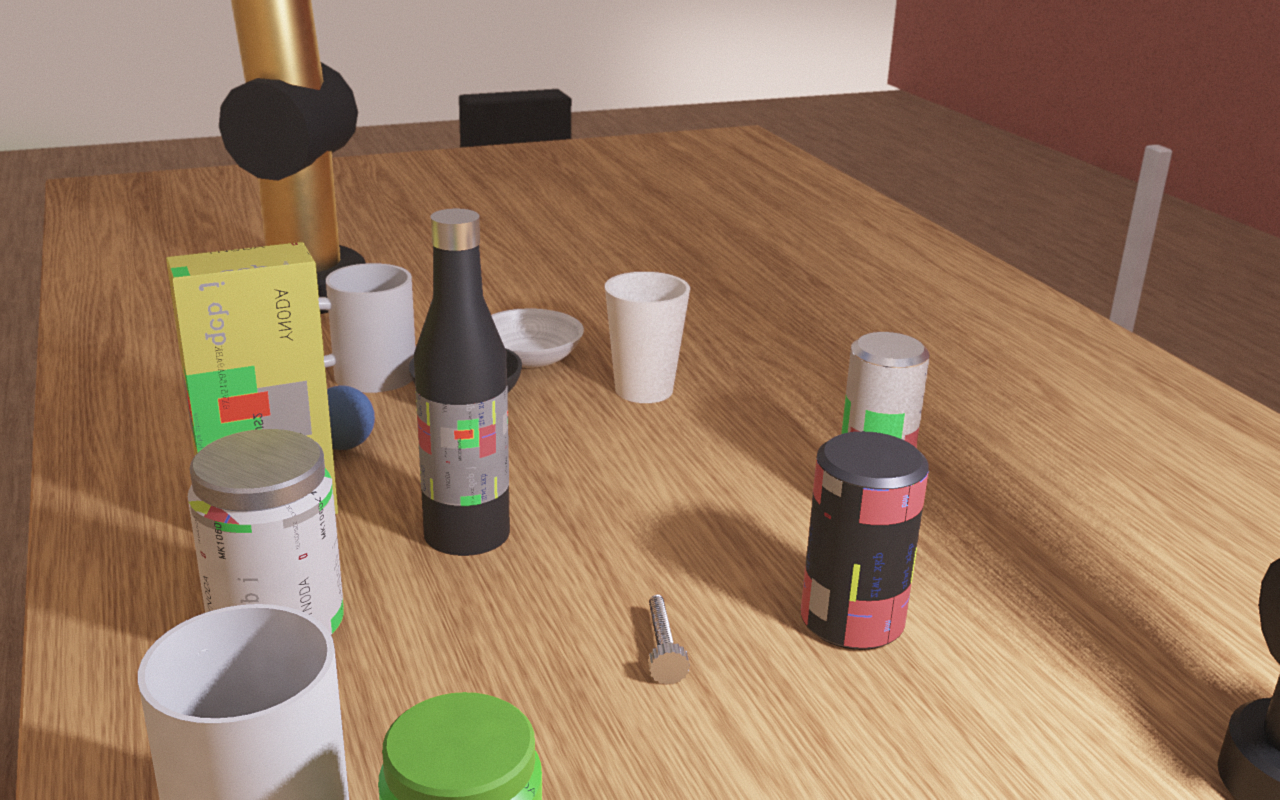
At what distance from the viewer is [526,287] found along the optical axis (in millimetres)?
1310

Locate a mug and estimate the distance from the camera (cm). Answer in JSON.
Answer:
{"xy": [370, 326], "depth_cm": 105.8}

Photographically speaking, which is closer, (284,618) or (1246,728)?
(284,618)

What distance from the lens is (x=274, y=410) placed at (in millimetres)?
856

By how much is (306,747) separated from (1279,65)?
4.424 m

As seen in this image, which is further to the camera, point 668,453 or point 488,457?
point 668,453

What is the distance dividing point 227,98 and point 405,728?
2.545 ft

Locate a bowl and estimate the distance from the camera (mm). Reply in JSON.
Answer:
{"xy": [538, 335], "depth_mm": 1181}

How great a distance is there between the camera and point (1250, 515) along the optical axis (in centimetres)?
94.5

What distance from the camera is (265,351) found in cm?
83.6

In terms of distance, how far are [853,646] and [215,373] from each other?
44.2cm

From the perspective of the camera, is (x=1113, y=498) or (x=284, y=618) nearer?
(x=284, y=618)

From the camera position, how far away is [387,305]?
3.463 feet

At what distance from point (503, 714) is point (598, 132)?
190.67 inches

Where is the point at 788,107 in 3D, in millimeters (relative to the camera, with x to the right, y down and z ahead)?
(666, -1312, 5719)

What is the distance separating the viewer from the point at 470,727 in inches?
21.80

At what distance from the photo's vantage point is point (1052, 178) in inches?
190.30

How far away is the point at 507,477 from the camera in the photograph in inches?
34.20

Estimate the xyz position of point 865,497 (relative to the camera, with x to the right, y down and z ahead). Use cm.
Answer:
(13.0, 5.6, 73.5)
